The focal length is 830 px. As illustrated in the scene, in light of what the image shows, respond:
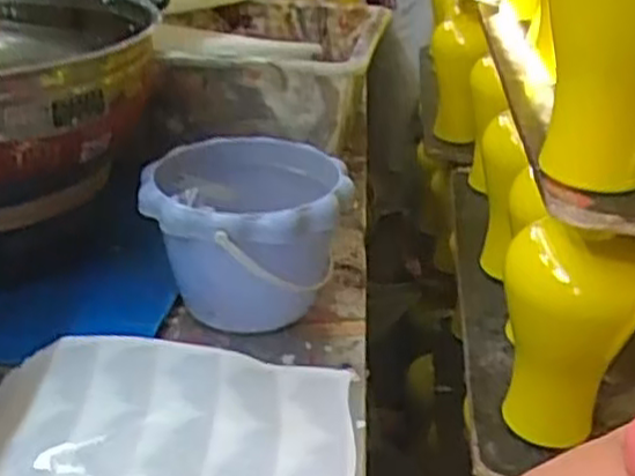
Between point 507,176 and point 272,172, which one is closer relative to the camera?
point 272,172

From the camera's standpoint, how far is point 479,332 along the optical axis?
0.80 m

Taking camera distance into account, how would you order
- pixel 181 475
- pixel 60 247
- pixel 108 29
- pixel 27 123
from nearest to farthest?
pixel 181 475, pixel 27 123, pixel 60 247, pixel 108 29

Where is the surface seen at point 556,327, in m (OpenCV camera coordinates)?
(0.167, 0.063, 0.578)

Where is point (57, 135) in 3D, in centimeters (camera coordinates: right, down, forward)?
(-18.4, -7.3, 58.5)

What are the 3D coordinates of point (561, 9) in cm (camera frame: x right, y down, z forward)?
(14.4, -13.5, 48.7)

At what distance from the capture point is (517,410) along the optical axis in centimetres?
64.2

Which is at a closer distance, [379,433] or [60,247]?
[60,247]

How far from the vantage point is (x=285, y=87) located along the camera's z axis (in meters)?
0.86

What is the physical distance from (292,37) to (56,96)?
66.1 centimetres

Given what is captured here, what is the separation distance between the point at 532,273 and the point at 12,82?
0.39 metres

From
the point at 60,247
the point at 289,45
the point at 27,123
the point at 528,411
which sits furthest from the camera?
the point at 289,45

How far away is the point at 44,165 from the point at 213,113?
313 mm

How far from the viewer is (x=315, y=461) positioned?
0.52m

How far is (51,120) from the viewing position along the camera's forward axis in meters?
0.57

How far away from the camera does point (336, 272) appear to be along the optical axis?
0.74 metres

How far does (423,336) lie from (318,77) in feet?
1.81

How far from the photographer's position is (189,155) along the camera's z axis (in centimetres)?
71.5

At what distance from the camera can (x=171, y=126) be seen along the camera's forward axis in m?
0.89

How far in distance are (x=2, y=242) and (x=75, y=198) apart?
0.07 m

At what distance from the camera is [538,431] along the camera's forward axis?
25.35 inches

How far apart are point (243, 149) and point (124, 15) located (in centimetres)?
17.7

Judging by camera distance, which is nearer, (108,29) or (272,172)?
(272,172)
